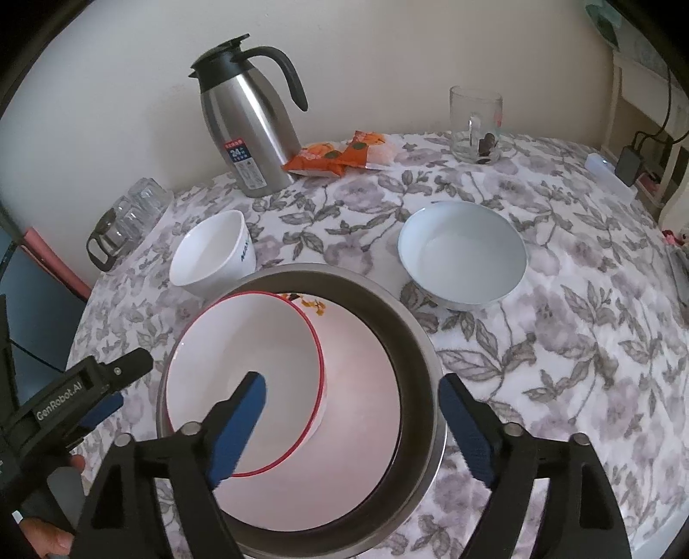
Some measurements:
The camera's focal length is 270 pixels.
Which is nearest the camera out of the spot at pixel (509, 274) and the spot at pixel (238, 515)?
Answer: the spot at pixel (238, 515)
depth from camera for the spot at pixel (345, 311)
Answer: It's 192 millimetres away.
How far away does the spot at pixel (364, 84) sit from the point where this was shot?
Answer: Estimated at 365 millimetres.
